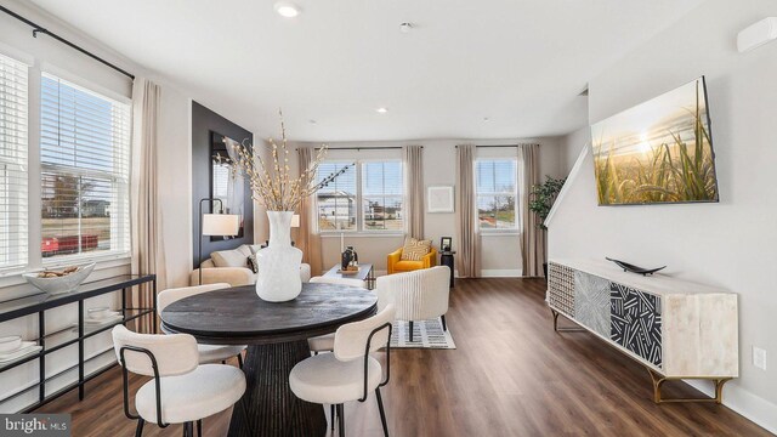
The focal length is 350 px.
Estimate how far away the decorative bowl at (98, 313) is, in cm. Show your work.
Edge pixels: (86, 315), (111, 313)
Physical span ≈ 19.9 cm
Span in the image = √((111 − 86)² + (315 − 313)²) = 25 px
Depth = focal length × physical span / span in the image = 350 × 19.9 / 25 = 278.6 cm
